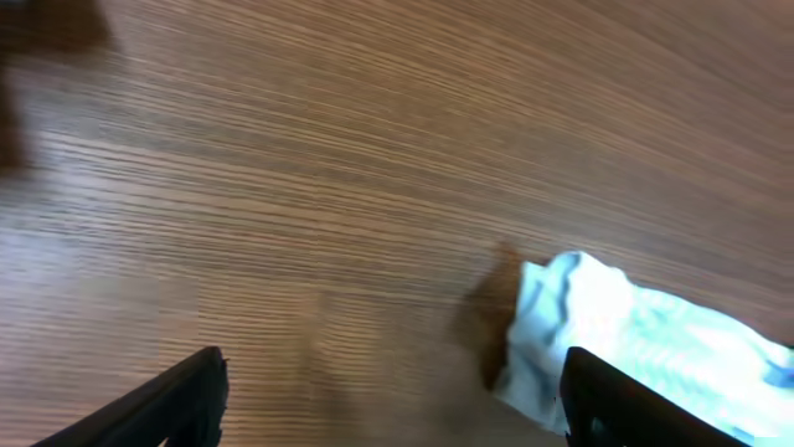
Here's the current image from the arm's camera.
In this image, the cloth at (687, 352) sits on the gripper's right.
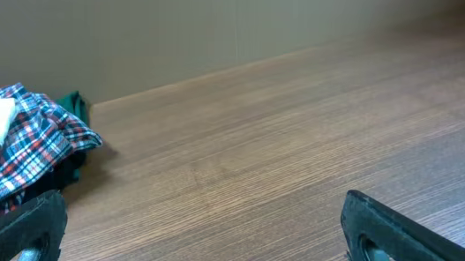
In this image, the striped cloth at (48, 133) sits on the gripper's left.
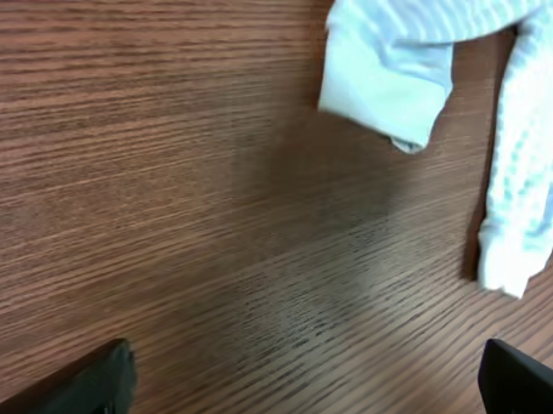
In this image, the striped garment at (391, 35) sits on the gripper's right.
